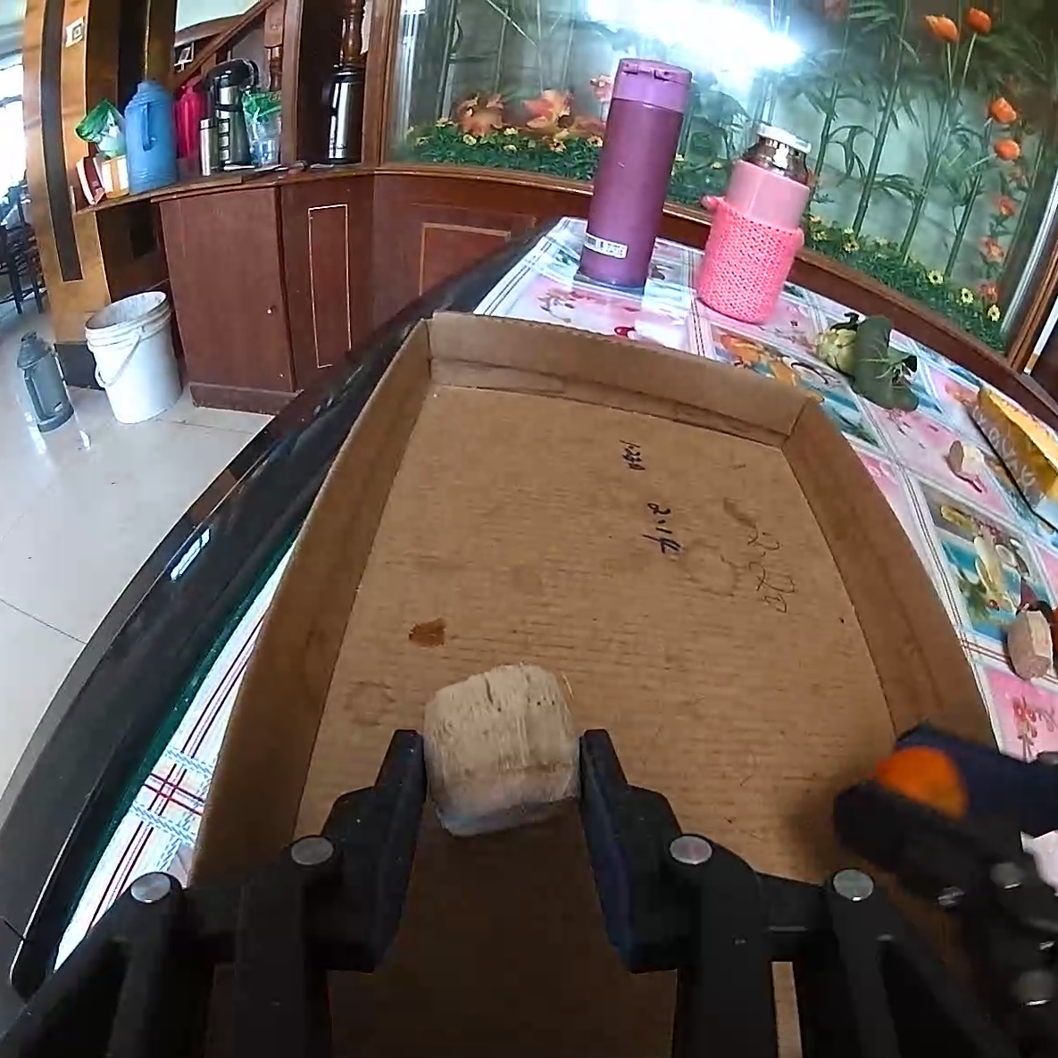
### Going sideways from the left border of the picture to the orange at x=923, y=775, would the path cross the purple flask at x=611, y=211's horizontal position?
Yes.

### To slide the orange at x=923, y=775 until it touches the purple flask, which way, left or right, must the orange at x=923, y=775 be pushed as seen in the image?
Left.

### If the true camera distance of the purple flask were mistakenly recorded as the distance of the pale beige chunk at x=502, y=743, would the recorded value for the pale beige chunk be too low or too high?
Too high.

